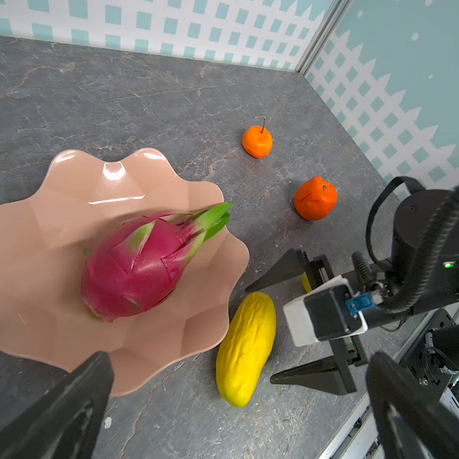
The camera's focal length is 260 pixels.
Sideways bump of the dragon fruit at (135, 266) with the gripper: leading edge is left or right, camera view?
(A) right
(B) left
B
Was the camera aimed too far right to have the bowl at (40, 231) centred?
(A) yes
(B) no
A
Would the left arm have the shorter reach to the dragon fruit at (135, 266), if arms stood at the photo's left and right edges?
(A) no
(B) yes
B
